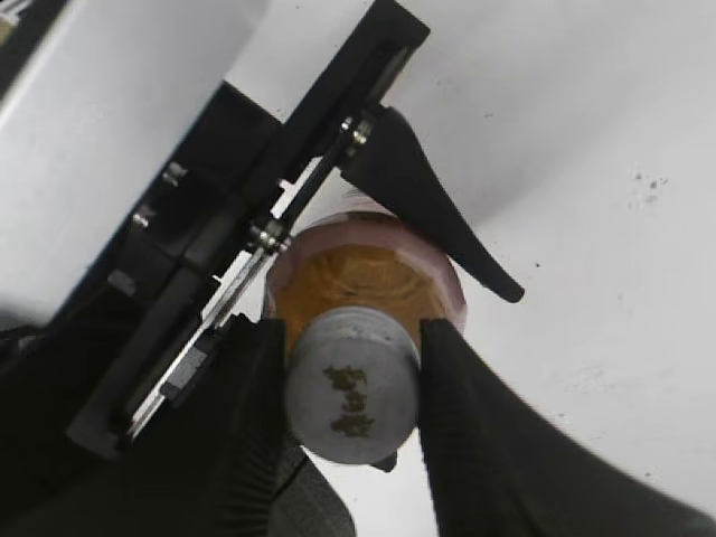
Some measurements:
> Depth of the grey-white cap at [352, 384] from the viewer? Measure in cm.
10.5 centimetres
